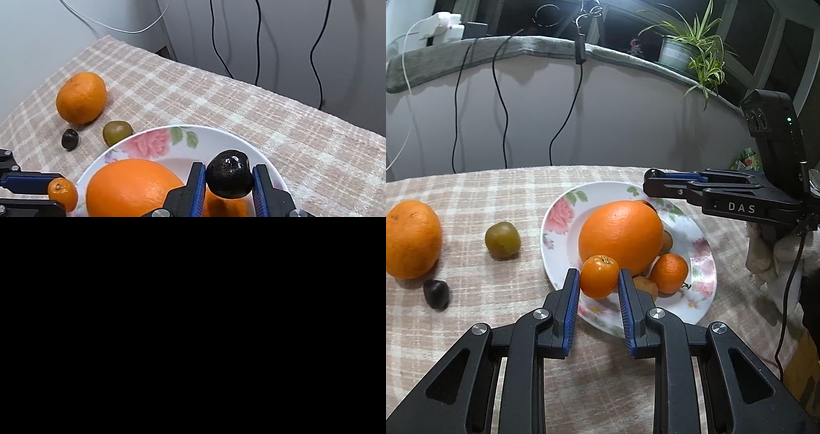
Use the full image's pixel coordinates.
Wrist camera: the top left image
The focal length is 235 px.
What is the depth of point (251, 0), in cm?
39.0
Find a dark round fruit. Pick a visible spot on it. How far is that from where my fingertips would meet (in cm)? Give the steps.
Where the fingertips would meet: at (228, 176), depth ~ 12.9 cm
Dark round fruit: at (228, 178), depth ~ 10.8 cm
Forward = object depth - fingertip depth = 10.8 - 12.9 = -2.1 cm
Right of the fingertips ~ 0.0 cm
Down from the fingertips ~ -0.5 cm
Distance = sqrt(forward**2 + right**2 + down**2) = sqrt((-2.1)**2 + 0.0**2 + (-0.5)**2) = 2.2 cm
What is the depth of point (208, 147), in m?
0.183
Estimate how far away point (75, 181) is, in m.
0.208
